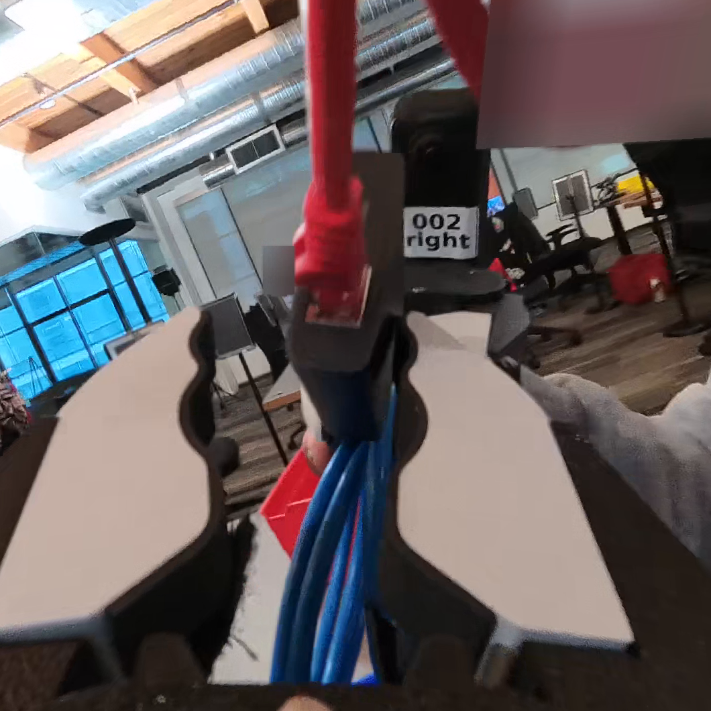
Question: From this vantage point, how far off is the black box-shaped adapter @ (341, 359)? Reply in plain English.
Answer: The z-distance from the camera to the black box-shaped adapter @ (341, 359) is 10.6 cm.

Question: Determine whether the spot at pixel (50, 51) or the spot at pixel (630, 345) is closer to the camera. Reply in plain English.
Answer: Between the spot at pixel (50, 51) and the spot at pixel (630, 345), the one more in the foreground is the spot at pixel (50, 51).

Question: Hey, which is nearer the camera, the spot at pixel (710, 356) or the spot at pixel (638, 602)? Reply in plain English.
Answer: Comparing how far the spot at pixel (710, 356) and the spot at pixel (638, 602) are from the camera, the nearer is the spot at pixel (638, 602).

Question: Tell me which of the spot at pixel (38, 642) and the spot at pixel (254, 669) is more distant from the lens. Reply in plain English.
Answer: Of the pair the spot at pixel (38, 642) and the spot at pixel (254, 669), the one farther out is the spot at pixel (254, 669).

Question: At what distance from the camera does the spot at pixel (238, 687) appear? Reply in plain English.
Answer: Judging by eye, the spot at pixel (238, 687) is 5.2 cm from the camera.

